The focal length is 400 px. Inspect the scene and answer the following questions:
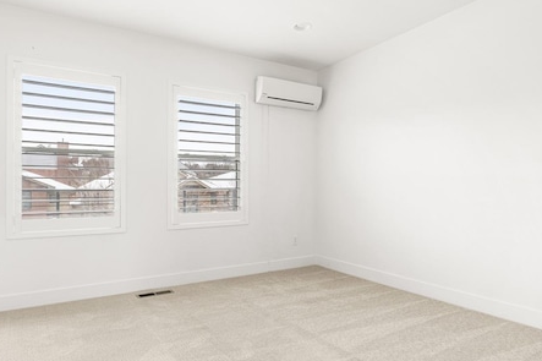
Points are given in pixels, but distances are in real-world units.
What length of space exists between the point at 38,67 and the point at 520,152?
4112 mm

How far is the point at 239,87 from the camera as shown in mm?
4687

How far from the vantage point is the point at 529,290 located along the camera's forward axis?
10.1ft

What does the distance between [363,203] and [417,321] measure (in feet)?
5.40

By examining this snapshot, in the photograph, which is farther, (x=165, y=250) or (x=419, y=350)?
(x=165, y=250)

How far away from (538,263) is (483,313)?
63 cm

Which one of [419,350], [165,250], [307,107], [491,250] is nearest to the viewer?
[419,350]

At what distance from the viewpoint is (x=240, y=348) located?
8.81ft

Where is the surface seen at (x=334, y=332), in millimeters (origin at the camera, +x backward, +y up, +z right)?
(-2952, -1101, 465)

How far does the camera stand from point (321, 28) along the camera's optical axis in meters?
3.96

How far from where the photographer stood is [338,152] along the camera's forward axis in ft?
16.3

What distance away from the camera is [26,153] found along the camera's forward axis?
355cm

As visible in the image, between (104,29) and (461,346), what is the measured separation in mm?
4022

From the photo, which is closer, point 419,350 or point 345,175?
point 419,350

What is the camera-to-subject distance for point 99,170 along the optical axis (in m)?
3.89

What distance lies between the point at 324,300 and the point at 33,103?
3.15 m

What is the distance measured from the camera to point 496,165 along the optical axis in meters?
3.28

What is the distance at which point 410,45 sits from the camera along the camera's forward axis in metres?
4.02

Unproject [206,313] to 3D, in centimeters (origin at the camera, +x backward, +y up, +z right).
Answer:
(-336, -110, -53)

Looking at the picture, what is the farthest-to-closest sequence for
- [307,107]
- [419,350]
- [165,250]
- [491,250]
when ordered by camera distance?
[307,107] > [165,250] > [491,250] > [419,350]

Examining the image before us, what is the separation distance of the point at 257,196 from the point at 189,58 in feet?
5.75

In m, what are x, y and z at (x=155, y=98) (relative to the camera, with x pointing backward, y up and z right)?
(-4.16, 0.85, -1.18)
